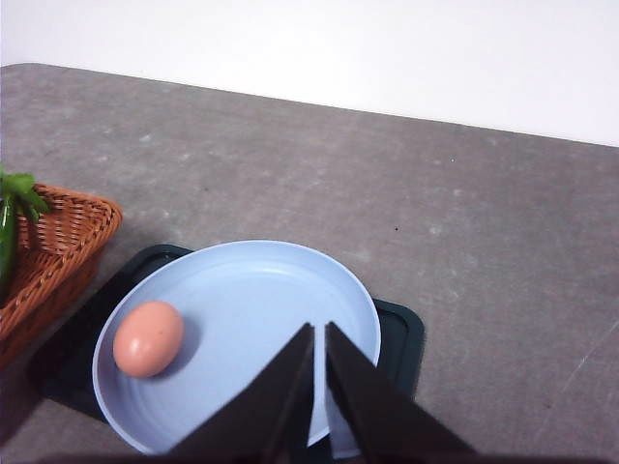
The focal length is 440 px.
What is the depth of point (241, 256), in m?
0.389
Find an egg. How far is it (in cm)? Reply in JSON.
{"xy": [148, 338], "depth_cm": 29.0}
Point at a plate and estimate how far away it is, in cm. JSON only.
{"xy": [281, 291], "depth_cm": 37.3}
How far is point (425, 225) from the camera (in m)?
0.468
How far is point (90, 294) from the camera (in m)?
0.382
